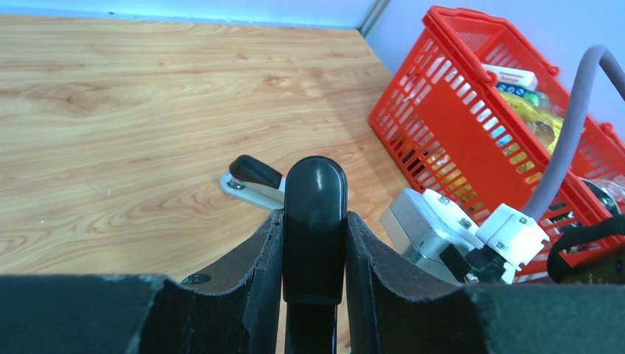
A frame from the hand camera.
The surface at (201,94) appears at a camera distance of 0.502 metres.
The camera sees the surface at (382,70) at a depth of 0.817 metres.
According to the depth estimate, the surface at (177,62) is 0.515 metres from the camera.
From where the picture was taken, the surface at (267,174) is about 0.411 metres away.
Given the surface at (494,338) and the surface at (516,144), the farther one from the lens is the surface at (516,144).
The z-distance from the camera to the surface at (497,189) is 0.485 metres.
